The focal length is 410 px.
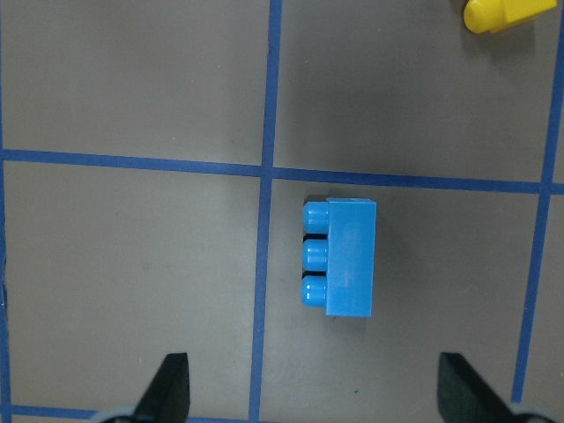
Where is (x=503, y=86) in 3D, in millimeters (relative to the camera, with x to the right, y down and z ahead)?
(183, -106, 340)

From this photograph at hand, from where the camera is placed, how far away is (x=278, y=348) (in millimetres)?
375

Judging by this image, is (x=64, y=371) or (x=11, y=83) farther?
(x=64, y=371)

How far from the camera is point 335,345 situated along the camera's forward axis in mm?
373

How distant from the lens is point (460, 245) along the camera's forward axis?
35.9cm

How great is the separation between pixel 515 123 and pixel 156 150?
0.31 metres

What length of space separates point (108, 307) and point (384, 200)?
265 millimetres

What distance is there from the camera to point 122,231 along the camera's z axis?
36.3 cm

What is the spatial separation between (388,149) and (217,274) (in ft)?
0.61

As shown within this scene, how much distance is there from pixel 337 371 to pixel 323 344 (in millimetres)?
29

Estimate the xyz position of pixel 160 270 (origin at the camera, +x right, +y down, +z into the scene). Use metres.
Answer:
(-0.111, 0.052, 0.367)

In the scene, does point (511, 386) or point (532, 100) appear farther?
point (511, 386)

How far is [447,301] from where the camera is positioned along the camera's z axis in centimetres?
36.5

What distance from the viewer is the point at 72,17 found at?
1.116ft

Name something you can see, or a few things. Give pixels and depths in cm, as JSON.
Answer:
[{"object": "blue block", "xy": [339, 268], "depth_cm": 33.1}]

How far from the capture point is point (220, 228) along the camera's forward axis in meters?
0.36

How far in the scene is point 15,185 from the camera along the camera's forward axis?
359 millimetres
